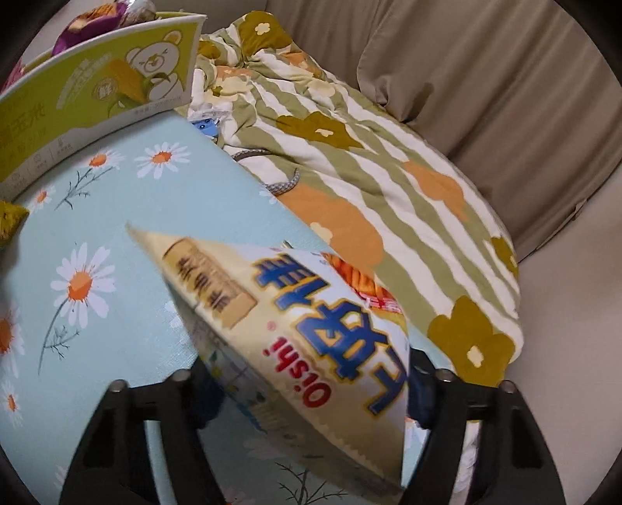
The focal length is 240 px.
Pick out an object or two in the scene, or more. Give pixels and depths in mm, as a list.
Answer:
- cream Oishi bag (311, 342): 67 mm
- striped quilt (389, 175): 546 mm

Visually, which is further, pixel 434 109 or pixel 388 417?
pixel 434 109

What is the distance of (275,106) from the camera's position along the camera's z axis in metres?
0.594

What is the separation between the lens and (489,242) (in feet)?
1.999

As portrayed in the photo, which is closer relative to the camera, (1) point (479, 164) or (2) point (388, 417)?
(2) point (388, 417)

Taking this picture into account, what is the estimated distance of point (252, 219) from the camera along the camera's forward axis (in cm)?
16.0

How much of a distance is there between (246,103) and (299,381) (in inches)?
27.08

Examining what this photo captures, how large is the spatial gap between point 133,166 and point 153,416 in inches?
7.37

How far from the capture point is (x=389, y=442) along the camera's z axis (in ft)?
0.195

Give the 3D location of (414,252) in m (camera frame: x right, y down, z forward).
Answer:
(0.215, -0.024, 0.465)

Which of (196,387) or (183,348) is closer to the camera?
(196,387)

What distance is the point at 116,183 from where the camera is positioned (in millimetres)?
134

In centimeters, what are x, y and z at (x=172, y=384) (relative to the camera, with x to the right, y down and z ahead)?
(-5.0, 4.3, 6.6)

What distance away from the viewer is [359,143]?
0.604 metres

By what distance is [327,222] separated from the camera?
16.48 inches

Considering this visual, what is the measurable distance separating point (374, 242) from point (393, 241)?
2.03 inches

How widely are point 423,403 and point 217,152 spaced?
22.5 cm

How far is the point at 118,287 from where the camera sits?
10.6 cm
